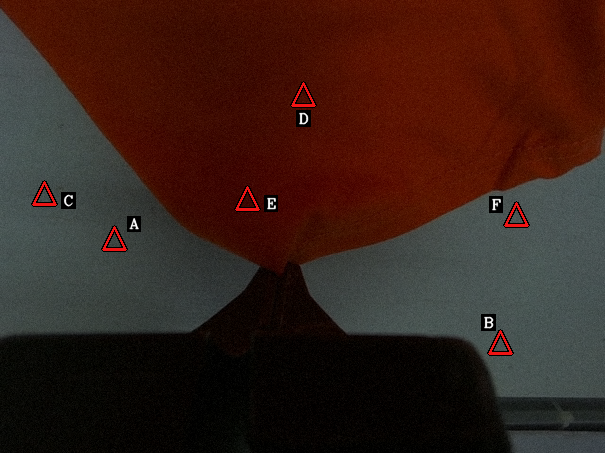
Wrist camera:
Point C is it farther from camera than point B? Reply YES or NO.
NO
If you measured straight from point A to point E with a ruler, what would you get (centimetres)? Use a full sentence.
Point A and point E are 6.1 cm apart.
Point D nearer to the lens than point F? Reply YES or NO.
YES
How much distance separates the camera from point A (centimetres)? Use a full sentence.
Relative to the camera, point A sits at a depth of 15.4 cm.
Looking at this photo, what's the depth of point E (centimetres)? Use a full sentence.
Measured from the camera, point E is 14.2 cm away.
